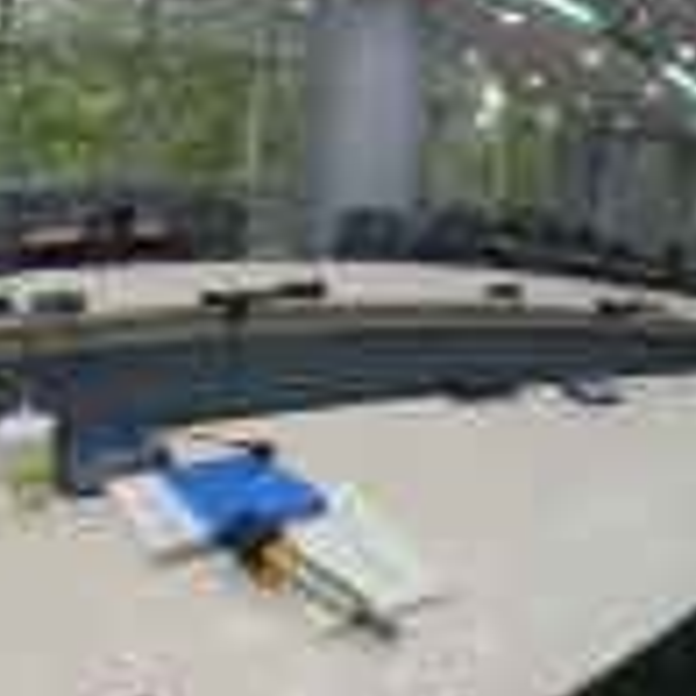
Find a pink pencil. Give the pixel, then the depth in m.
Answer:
There isn't a pink pencil in this view.
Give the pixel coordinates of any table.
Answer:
(578, 543)
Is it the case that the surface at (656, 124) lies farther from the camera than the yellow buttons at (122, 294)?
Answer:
The camera can't see the yellow buttons from here.
